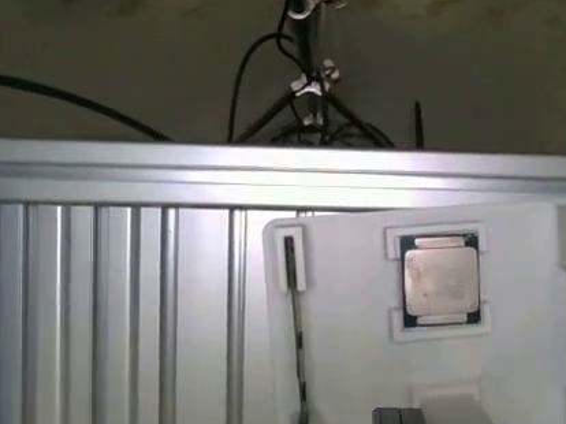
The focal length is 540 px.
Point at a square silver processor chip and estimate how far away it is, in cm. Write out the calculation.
Position in the image: (440, 264)
Endpoints: (439, 236), (442, 325)
Size in pixels = sqrt((442 - 439)**2 + (325 - 236)**2) = 89 px
Actual size ~ 5.0 cm
Distance = focal length * actual size / size in pixels = 540 * 5.0 / 89 = 30.3 cm
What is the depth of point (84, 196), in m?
0.307
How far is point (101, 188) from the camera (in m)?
0.309
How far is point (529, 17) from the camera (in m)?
1.203
